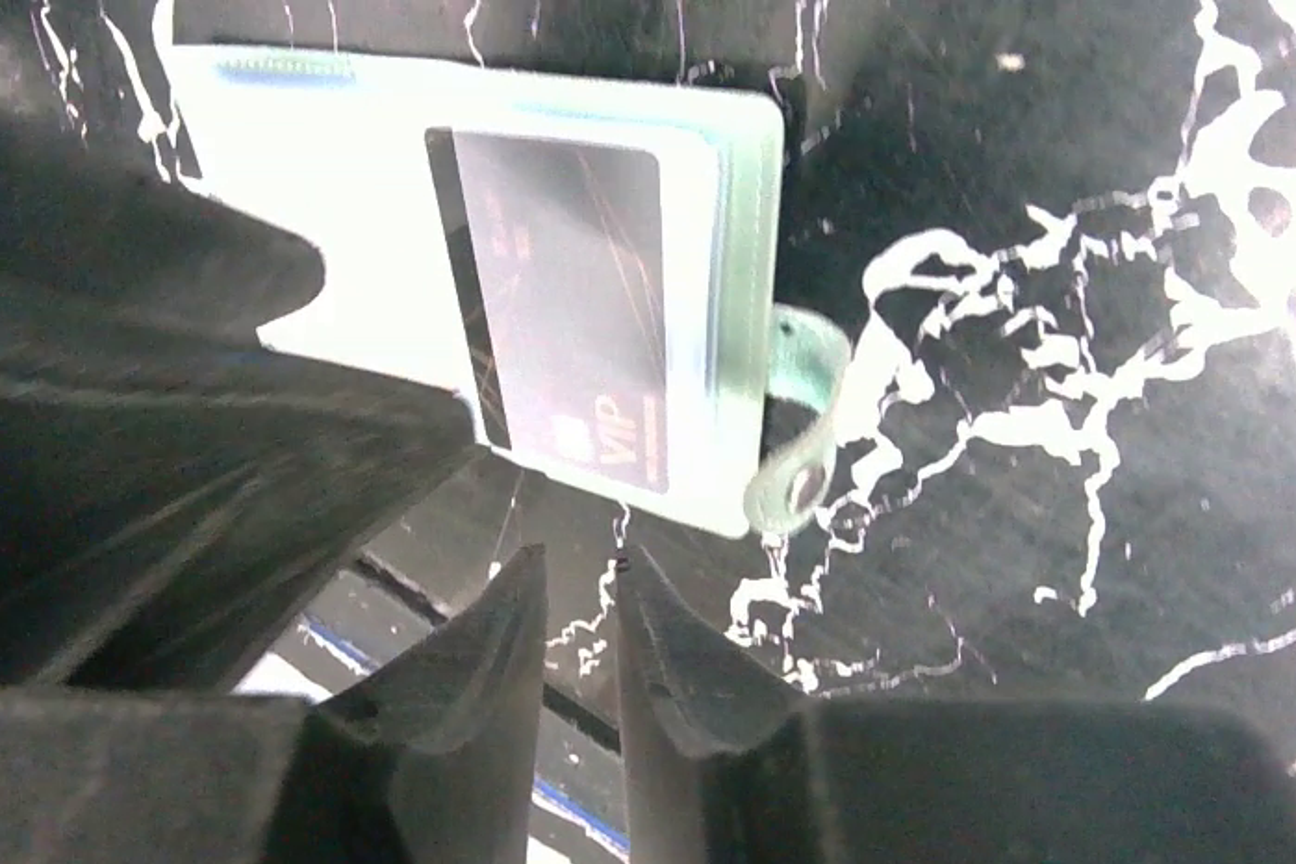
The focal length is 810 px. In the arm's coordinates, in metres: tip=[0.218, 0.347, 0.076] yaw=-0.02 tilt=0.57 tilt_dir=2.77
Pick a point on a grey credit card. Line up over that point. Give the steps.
Grey credit card: pixel (549, 203)
Spot straight below the gripper: (689, 417)
Error right in the image ≈ -0.033 m
Error up in the image ≈ 0.045 m
Image right, in the arm's axes = (cos(yaw), sin(yaw)) = (cos(-0.02), sin(-0.02)) = (1.000, -0.020)
Image up, in the arm's axes = (-sin(yaw), cos(yaw)) = (0.020, 1.000)
Move = error right × image right + error up × image up = -0.033 × (1.000, -0.020) + 0.045 × (0.020, 1.000) = (-0.032, 0.046) m
Goal = tip + move = (0.218, 0.347) + (-0.032, 0.046) = (0.186, 0.393) m
Distance to move = √((-0.032)² + 0.046²) = 0.056 m
Lined up already (within 0.02 m)? 0.056 ≥ 0.02, so no
